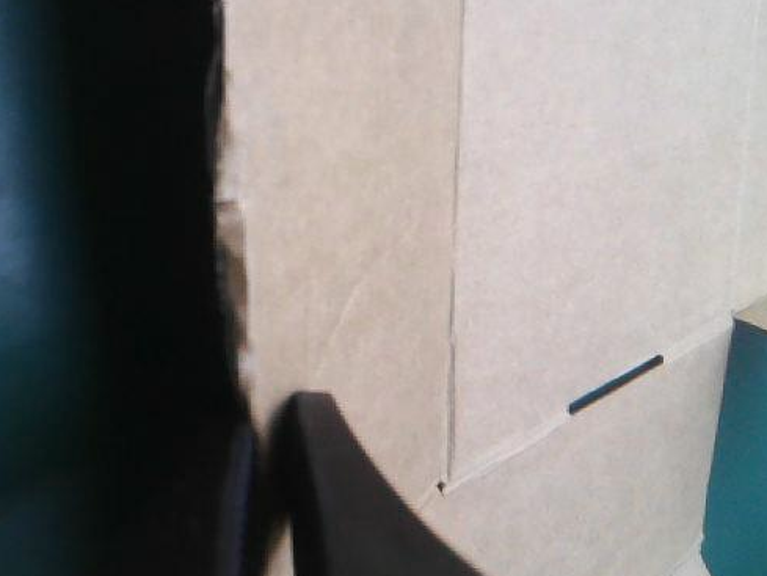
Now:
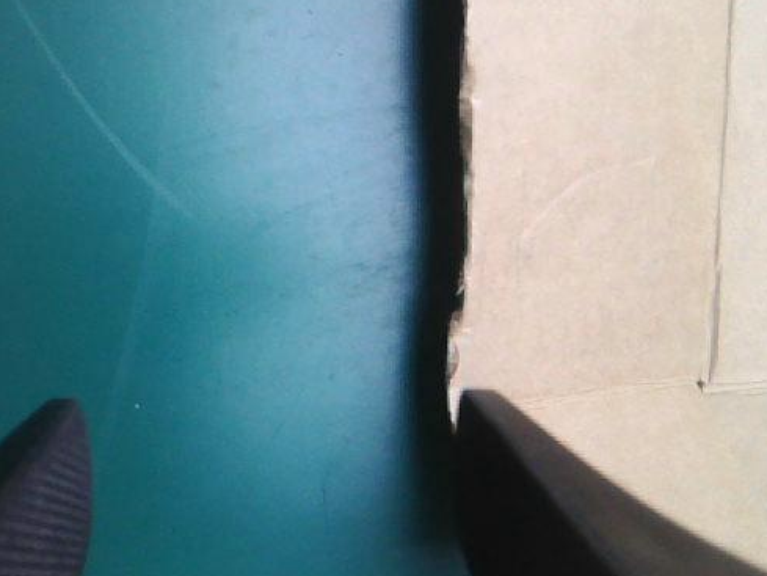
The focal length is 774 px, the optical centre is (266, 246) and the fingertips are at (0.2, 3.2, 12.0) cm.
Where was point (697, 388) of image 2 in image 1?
[438, 492]
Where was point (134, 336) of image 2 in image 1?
out of view
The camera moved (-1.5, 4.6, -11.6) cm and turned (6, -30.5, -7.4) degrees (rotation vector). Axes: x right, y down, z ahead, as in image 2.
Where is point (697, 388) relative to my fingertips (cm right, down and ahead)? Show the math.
Same point in image 1: (438, 492)
Lens distortion: small
With the camera's turn undone = (438, 492) rotated by (-6, 30.5, 7.4) degrees = (953, 747)
Disparity in y = 747 - 388 = 359 px
Pixels from centre = 747 - 246 = 501 px
Depth = (focal length * move down - pixels from centre * move ahead) / disparity = (774 * 4.6 - 501 * (-11.6)) / 359 = (3560.4 - (-5811.6)) / 359 = 9372 / 359 = 26.1 cm
Right of the camera ≈ 14.3 cm
Down from the camera ≈ 4.7 cm
From the fingertips = (right, down, depth) - fingertips = (14.3, 4.7, 26.1) - (0.2, 3.2, 12.0) = (14.1, 1.5, 14.1) cm
If I closed now, would that point be between the fingertips? no
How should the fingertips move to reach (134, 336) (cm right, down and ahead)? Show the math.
Same point in image 1: out of view, so can't triangulate
Estimated depth ≈ 23.5 cm
Right of the camera = (x - centre x) * depth / focal length = (134 - 266) * 23.5 / 774 = -4.0 cm
Down from the camera = (y - centre y) * depth / focal length = (336 - 246) * 23.5 / 774 = 2.7 cm
From the fingertips = (right, down, depth) - fingertips = (-4.0, 2.7, 23.5) - (0.2, 3.2, 12.0) = (-4.2, -0.5, 11.5) cm
If I closed now, would that point be between the fingertips? no
